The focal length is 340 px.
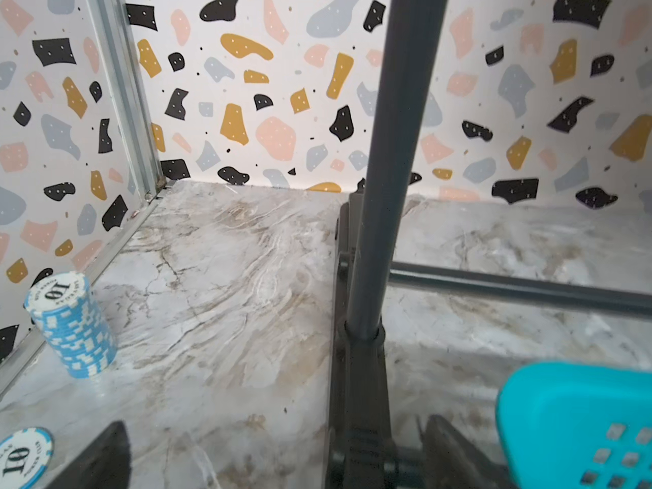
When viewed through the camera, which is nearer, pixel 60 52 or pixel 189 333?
pixel 189 333

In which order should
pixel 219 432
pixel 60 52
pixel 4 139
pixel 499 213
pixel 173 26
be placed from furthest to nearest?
pixel 499 213 > pixel 173 26 > pixel 60 52 > pixel 4 139 > pixel 219 432

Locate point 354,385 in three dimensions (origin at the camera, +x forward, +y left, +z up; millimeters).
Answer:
(221, -16, -83)

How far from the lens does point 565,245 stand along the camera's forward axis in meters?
0.428

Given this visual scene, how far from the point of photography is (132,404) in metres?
0.231

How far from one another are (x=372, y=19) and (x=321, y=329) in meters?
0.326

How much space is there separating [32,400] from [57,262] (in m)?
0.175

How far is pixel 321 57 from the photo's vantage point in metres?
0.416

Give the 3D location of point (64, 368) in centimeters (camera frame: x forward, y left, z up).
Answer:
(24.7, 21.2, -9.5)

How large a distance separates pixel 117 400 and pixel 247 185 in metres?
0.328

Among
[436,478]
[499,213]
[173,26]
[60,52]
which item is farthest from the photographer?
[499,213]

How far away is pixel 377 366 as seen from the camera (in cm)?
23.4

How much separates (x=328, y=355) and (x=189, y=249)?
20.3 centimetres

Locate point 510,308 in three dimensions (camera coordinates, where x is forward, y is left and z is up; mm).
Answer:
(341, -164, -55)

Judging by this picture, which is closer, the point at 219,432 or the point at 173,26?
the point at 219,432

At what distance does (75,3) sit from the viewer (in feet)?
1.085

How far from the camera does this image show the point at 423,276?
33.8 centimetres

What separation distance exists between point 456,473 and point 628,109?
20.40 inches

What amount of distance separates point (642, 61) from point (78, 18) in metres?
0.614

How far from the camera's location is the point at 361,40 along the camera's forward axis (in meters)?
0.407

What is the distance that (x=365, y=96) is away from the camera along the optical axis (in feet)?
1.446

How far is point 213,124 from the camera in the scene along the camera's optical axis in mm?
466

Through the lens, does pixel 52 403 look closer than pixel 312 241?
Yes
